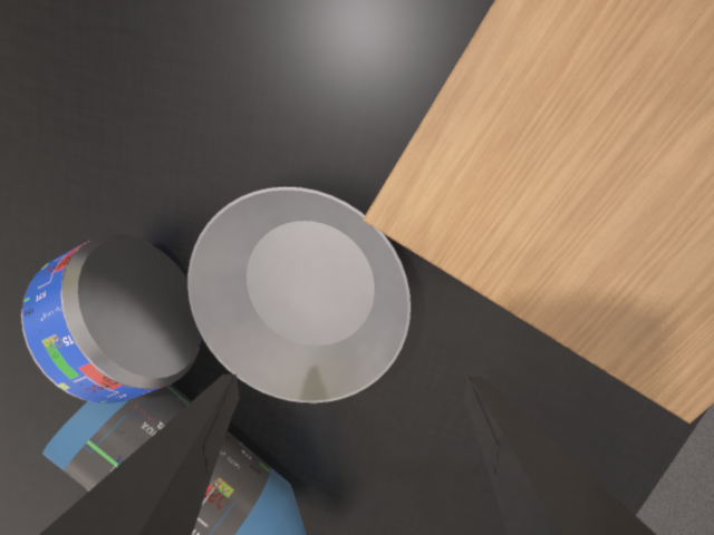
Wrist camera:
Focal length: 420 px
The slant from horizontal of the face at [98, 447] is 27 degrees.
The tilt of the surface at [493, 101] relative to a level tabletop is 0 degrees.
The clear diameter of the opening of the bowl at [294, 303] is 4.6 inches.
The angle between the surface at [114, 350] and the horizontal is 90 degrees.
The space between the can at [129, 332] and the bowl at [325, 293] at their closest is 0.4 inches.
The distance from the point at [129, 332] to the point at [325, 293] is 4.0 inches.
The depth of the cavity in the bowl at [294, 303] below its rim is 1.0 inches.
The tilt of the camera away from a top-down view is 20 degrees.
